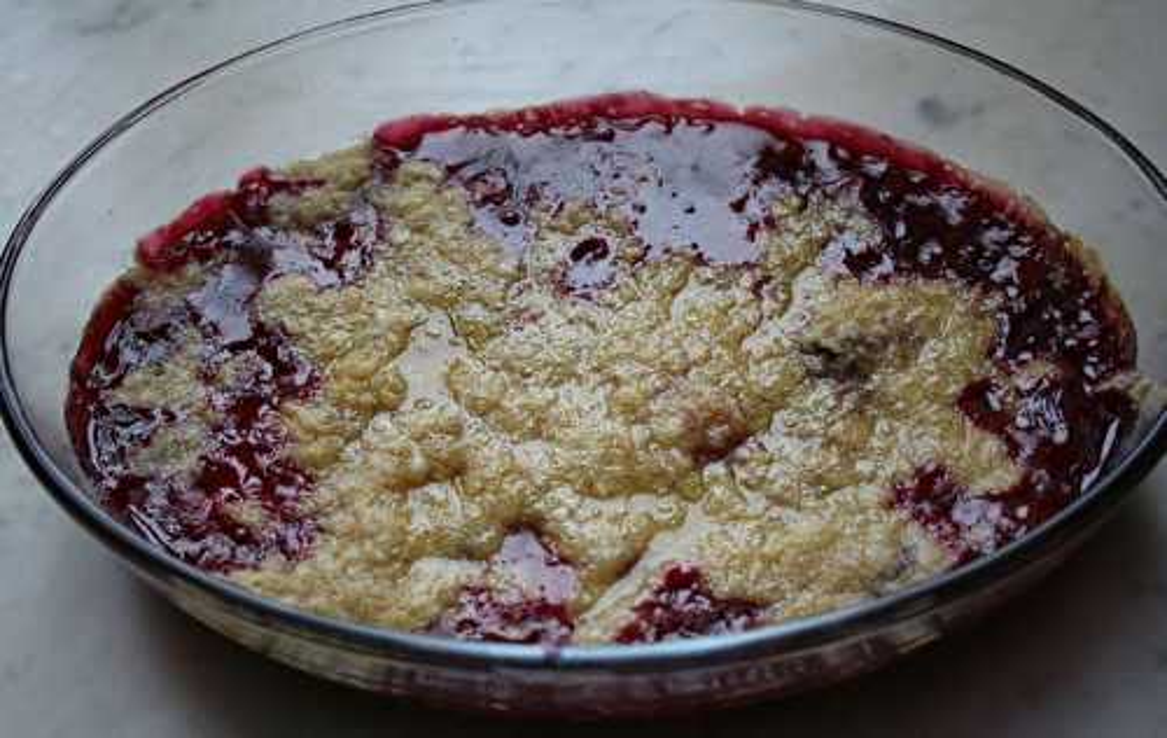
<question>What is the longest measurement of the dessert in dish at (598, 374)?</question>
<answer>0.265 m</answer>
<question>Give the depth of the dessert in dish at (598, 374) relative to the camera.</question>
<answer>0.626 m</answer>
